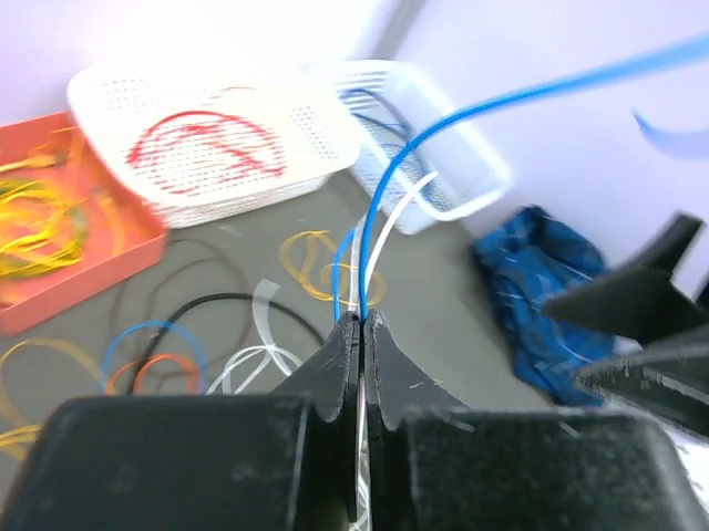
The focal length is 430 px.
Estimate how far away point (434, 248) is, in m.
0.77
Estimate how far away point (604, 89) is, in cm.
65.5
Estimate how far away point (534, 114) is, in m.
0.74
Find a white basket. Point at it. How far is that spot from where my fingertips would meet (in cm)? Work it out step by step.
Where the fingertips would meet: pixel (362, 322), depth ≈ 14.9 cm
White basket: pixel (116, 102), depth ≈ 58.3 cm
Forward = object depth - fingertip depth = 58.3 - 14.9 = 43.4 cm
Right of the fingertips ≈ -33.2 cm
Down from the fingertips ≈ -24.2 cm
Straight-line distance = √(forward² + right² + down²) = √(43.4² + (-33.2)² + (-24.2)²) = 59.8 cm
